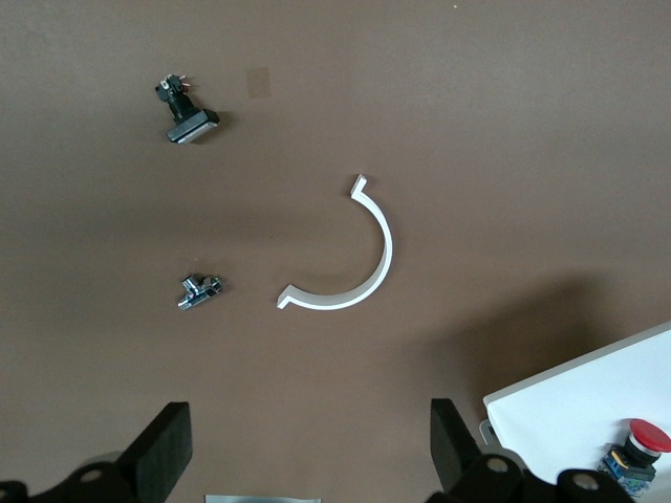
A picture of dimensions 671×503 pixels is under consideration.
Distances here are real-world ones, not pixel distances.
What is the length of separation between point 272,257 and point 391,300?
165mm

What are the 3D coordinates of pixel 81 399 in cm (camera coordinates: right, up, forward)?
(-37.6, -21.0, 58.9)

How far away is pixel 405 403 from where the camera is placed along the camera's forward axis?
605mm

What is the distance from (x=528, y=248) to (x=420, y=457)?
0.377 m

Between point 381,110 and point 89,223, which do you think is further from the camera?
point 89,223

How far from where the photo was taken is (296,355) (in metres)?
0.566

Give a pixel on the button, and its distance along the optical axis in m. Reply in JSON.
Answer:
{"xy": [646, 438], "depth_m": 0.413}

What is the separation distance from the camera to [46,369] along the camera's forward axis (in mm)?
566

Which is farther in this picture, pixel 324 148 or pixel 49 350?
pixel 49 350

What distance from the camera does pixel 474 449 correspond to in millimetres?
116

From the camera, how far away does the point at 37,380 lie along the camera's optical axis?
57.3cm

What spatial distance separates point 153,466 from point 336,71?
40.3 centimetres

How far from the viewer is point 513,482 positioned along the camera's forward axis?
0.320 ft

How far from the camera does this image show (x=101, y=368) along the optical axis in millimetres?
567

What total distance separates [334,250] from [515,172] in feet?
0.761

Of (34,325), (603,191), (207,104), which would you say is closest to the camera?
(207,104)

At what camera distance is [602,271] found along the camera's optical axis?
526mm

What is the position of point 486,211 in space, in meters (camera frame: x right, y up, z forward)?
(0.179, 0.054, 0.490)
